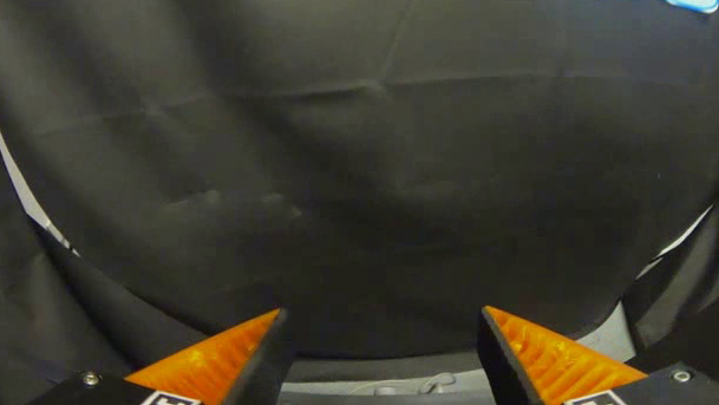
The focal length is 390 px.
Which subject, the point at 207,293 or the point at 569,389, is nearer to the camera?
the point at 569,389

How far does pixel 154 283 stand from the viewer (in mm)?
671

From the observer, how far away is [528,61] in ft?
1.664

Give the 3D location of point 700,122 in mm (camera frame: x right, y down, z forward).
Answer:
(733, -172, 575)

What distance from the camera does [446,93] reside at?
20.99 inches

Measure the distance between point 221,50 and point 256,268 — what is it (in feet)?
1.450

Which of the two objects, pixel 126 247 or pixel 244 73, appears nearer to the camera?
pixel 244 73

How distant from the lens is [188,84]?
46.0 cm

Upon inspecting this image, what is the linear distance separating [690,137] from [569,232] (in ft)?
1.233

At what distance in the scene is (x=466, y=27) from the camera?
1.543 feet

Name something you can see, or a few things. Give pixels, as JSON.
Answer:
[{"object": "cloth", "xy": [8, 167]}]

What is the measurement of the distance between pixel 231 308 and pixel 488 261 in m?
0.550

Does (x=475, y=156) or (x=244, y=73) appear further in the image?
(x=475, y=156)

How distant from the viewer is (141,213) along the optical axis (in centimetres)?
55.7

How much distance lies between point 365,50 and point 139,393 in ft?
1.638

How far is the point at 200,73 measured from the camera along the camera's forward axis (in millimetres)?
455

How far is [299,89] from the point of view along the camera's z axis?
19.65 inches

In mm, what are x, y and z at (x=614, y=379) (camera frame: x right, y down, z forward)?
(71, 63, 83)
